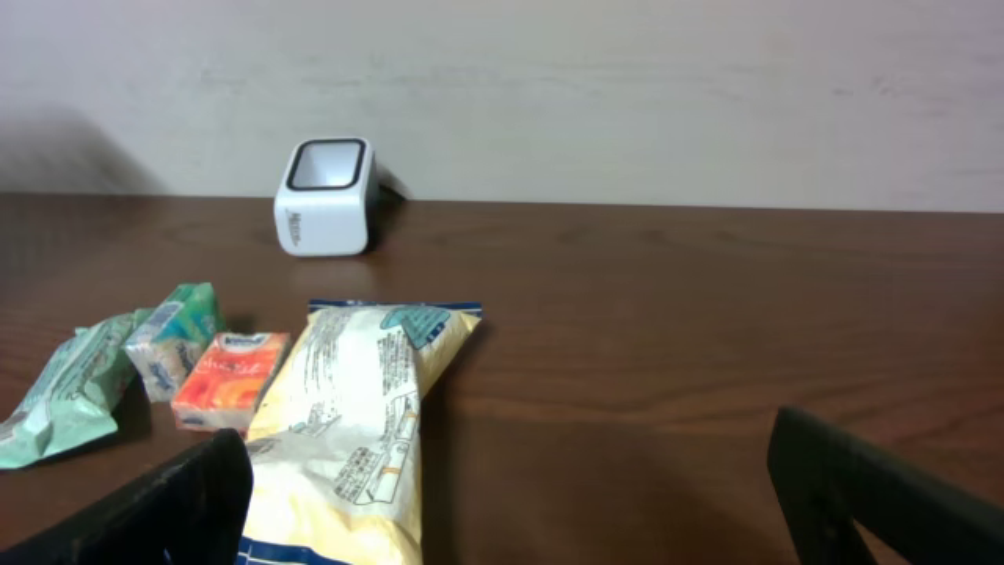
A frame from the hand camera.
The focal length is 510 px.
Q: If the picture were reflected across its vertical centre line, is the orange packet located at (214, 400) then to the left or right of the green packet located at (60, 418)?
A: left
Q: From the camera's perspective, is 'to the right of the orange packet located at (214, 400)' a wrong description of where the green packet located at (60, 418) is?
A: yes
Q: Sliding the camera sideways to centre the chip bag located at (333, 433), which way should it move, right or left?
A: left
